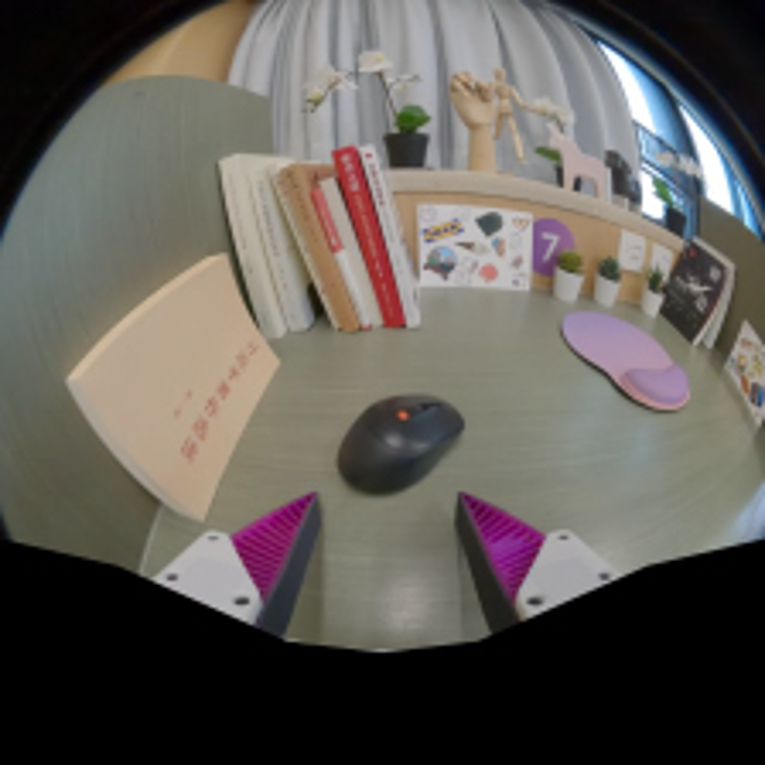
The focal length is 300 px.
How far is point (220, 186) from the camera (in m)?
0.26
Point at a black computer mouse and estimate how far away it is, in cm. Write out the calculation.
Pixel: (397, 438)
Edges: (367, 411), (425, 469)
Size in the image = sqrt((425 - 367)^2 + (469 - 411)^2) = 82 px
Actual size ≈ 6.1 cm
Distance from the camera = focal length * actual size / size in the image = 300 * 6.1 / 82 = 22.3 cm
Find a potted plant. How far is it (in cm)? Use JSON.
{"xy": [609, 274], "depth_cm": 42.5}
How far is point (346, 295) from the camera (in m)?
0.37
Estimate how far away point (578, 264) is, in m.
0.43
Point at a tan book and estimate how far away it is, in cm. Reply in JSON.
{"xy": [295, 182], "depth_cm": 27.3}
